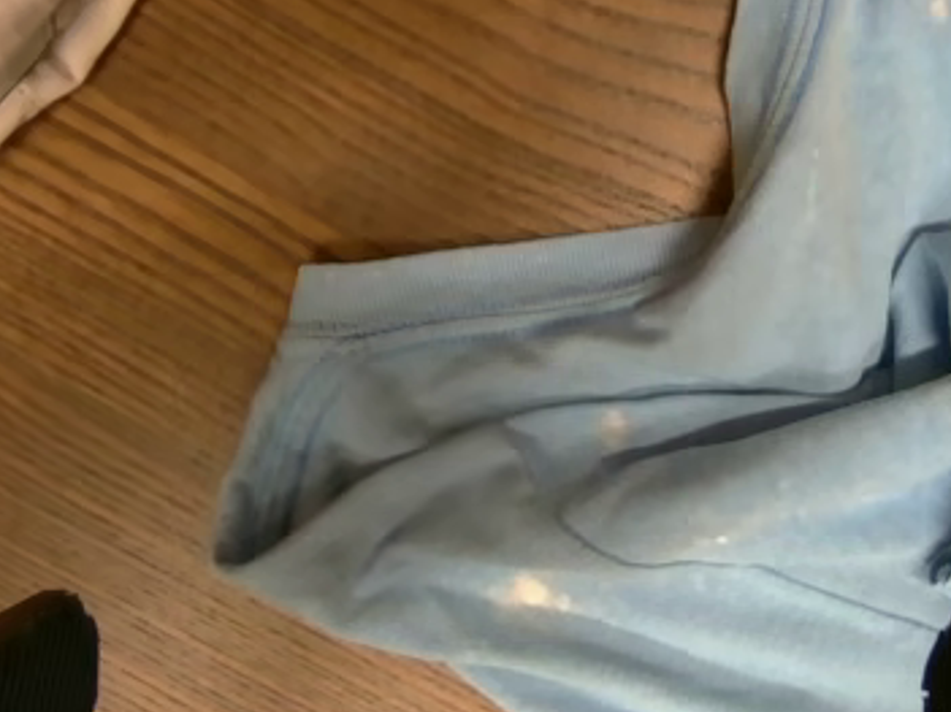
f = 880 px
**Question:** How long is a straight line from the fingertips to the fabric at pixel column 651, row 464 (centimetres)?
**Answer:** about 13.7 cm

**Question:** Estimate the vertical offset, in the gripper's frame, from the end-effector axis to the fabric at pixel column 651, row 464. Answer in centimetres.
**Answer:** down 5.9 cm

